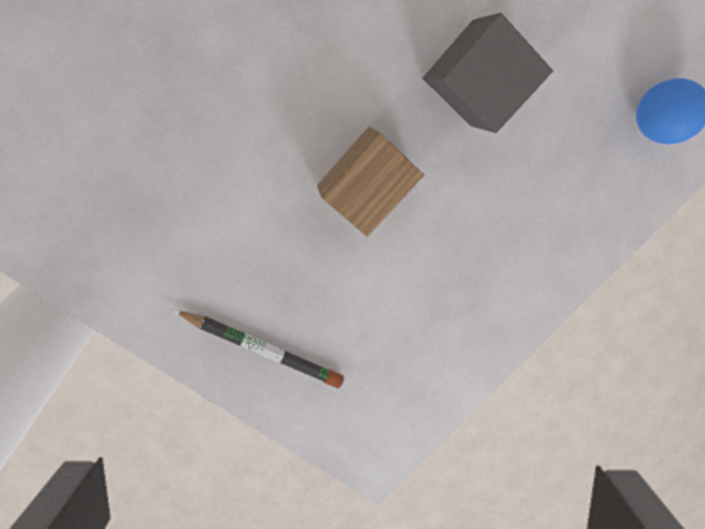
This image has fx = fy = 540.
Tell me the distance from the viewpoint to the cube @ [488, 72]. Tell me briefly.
The camera is separated from the cube @ [488, 72] by 299 mm.
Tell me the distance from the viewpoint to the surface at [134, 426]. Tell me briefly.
The camera is separated from the surface at [134, 426] by 1458 mm.
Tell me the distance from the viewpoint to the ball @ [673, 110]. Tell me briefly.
The camera is separated from the ball @ [673, 110] by 330 mm.
